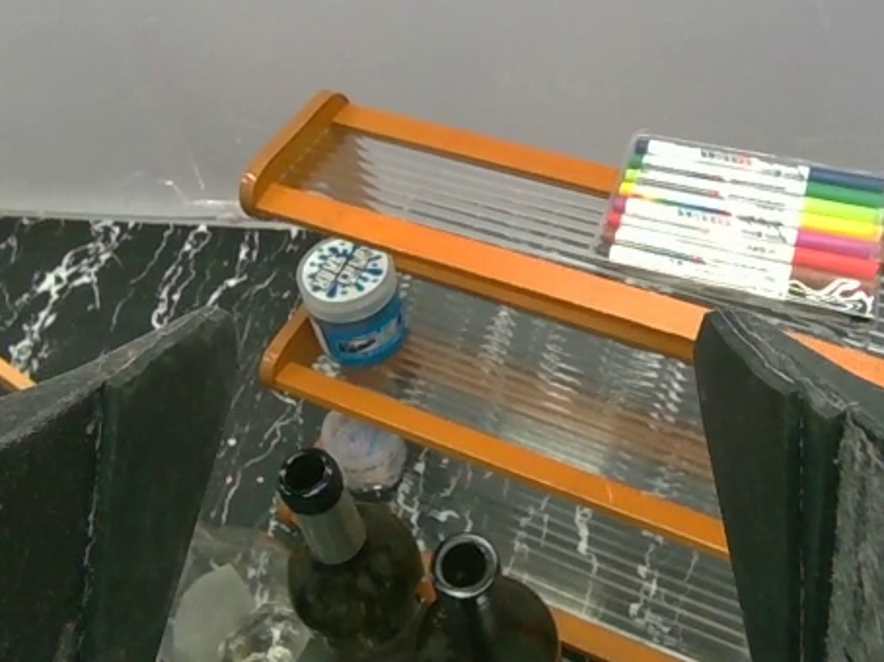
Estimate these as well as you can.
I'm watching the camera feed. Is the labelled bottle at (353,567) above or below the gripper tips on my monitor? In the image, the labelled bottle at (353,567) is below the gripper tips.
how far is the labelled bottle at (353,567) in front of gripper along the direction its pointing The labelled bottle at (353,567) is 6.3 cm ahead.
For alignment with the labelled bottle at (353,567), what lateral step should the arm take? It comes to 7.3 cm to the left.
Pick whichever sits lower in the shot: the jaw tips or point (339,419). Point (339,419) is lower in the shot.
